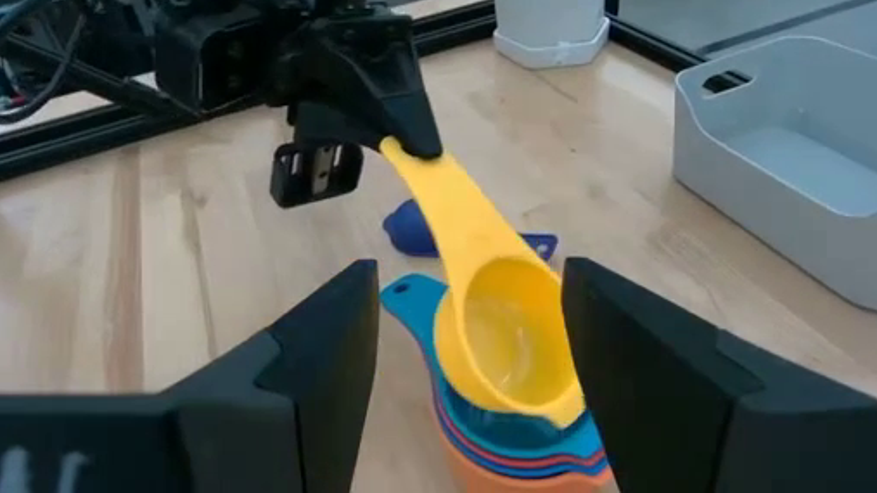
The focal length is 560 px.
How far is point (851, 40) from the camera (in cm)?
225.6
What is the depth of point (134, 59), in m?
2.409
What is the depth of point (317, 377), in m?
0.065
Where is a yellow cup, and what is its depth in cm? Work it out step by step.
Pixel: (502, 343)
Edge pixels: (456, 162), (525, 414)
Size in pixels = √((525 − 456)² + (414 − 162)²) = 261 px
Physical size ≈ 10.8 cm
Distance from the camera = focal length × physical size / size in pixels = 560 × 10.8 / 261 = 23.2 cm
